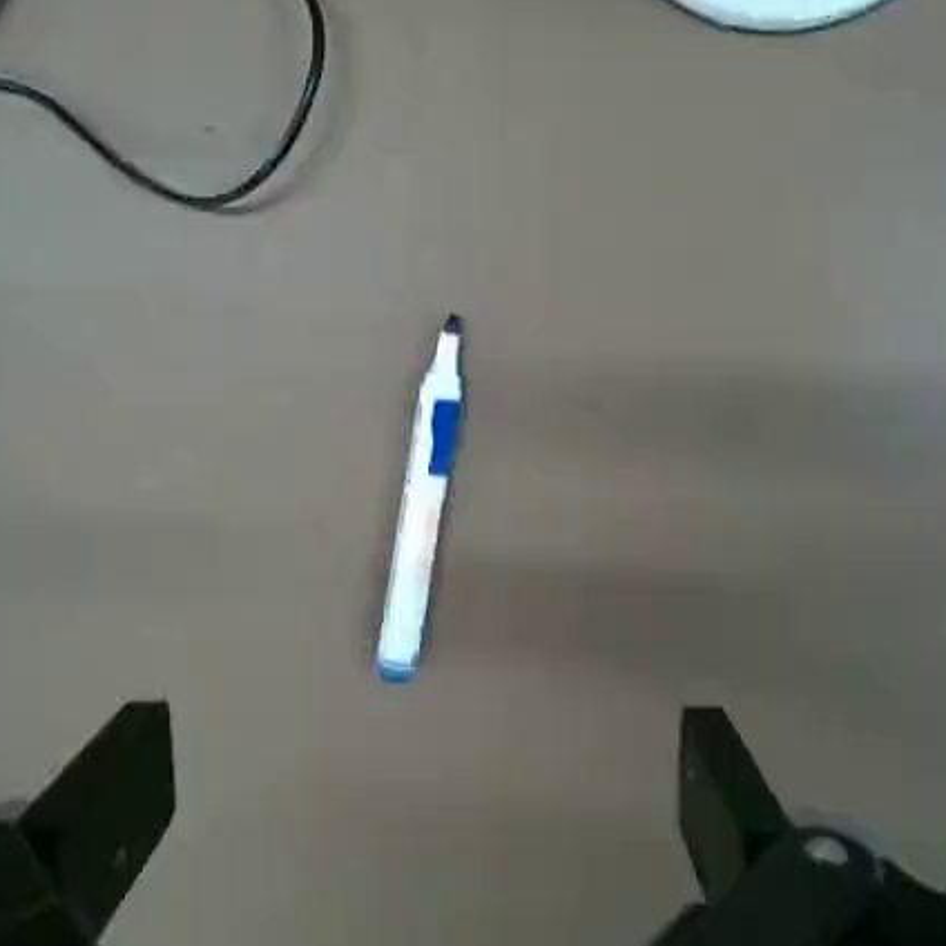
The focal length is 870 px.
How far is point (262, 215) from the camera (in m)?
0.312
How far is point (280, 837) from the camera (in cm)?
33.8
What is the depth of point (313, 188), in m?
0.311
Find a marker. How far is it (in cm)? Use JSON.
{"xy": [440, 393], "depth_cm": 31.3}
